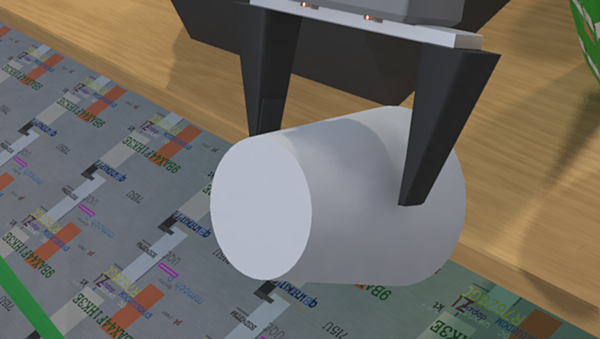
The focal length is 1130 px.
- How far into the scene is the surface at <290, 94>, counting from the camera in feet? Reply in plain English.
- Along the camera's viewing axis, the surface at <290, 94> is 2.9 feet out.
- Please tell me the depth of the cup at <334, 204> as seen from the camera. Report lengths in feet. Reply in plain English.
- From the lens, the cup at <334, 204> is about 1.4 feet away.
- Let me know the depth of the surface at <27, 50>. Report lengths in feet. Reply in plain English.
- Measured from the camera, the surface at <27, 50> is 9.2 feet away.
